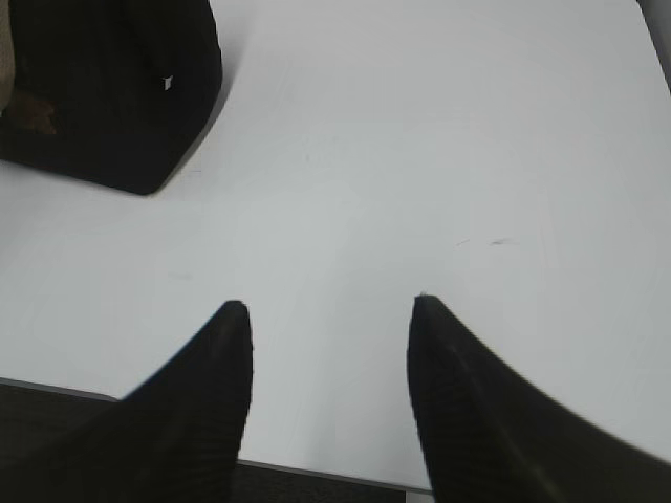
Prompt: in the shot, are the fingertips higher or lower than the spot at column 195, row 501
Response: In the shot, the fingertips appear higher than the spot at column 195, row 501.

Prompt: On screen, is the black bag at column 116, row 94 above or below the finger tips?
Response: The black bag at column 116, row 94 appears above the finger tips in the photo.

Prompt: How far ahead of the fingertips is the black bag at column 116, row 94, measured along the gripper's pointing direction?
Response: It's 11.9 in.

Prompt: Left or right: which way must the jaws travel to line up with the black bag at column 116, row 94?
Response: For the black bag at column 116, row 94, it's left.

